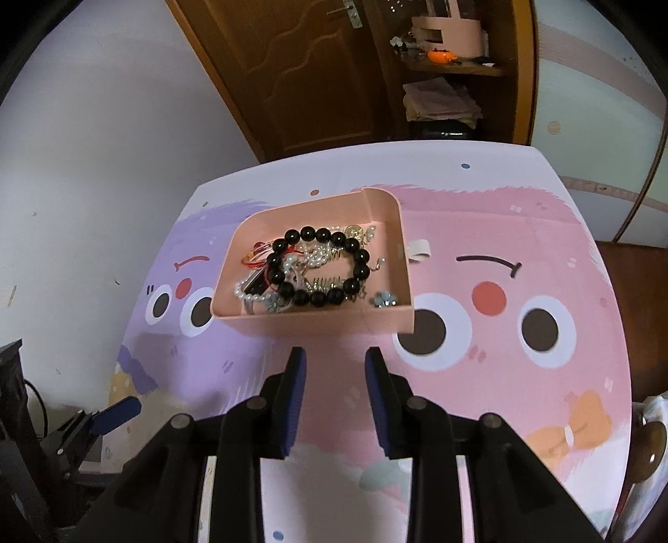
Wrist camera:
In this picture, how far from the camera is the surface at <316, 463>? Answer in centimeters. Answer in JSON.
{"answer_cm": 16.8}

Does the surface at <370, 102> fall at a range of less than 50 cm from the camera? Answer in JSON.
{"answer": false}

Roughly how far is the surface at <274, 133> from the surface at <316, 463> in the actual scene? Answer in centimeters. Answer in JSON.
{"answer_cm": 156.3}

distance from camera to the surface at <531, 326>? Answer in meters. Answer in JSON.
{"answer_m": 0.171}

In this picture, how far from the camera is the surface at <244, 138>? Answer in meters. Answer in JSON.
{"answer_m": 1.271}

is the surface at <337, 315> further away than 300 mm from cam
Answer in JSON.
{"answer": false}

